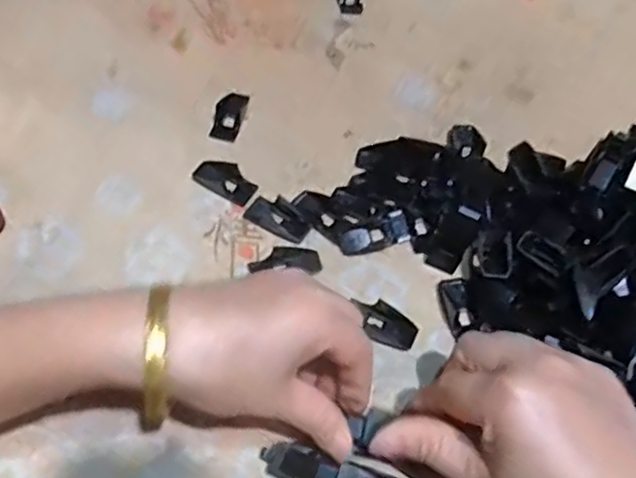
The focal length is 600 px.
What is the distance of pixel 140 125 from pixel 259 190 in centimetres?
10.3

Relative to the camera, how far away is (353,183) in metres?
0.387

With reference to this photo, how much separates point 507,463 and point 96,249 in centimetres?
25.3

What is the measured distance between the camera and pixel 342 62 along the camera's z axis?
0.456m

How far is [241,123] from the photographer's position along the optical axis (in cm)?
41.7

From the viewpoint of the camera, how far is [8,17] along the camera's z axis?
473 mm

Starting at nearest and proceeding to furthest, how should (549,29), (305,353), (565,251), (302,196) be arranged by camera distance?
1. (305,353)
2. (565,251)
3. (302,196)
4. (549,29)

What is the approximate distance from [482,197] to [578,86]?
0.153 metres

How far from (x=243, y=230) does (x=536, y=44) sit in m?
0.279

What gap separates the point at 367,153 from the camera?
400 millimetres

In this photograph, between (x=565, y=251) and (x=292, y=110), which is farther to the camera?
(x=292, y=110)

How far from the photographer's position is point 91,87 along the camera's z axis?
43.3 centimetres

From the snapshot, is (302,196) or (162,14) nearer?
(302,196)

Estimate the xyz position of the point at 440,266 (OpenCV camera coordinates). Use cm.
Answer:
(7.3, 1.6, 35.7)

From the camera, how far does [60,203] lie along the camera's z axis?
37.2cm

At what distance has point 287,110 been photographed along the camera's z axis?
0.425m

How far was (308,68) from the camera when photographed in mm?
452

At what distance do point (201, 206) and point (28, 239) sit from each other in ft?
0.346

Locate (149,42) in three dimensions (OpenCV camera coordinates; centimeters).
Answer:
(-13.2, -15.4, 46.5)

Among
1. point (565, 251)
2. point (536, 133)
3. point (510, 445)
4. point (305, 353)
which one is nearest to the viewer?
point (510, 445)

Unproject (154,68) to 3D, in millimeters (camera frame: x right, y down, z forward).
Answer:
(-124, -129, 449)

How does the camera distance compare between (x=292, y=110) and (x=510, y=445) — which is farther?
(x=292, y=110)

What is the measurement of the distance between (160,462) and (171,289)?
0.100 m
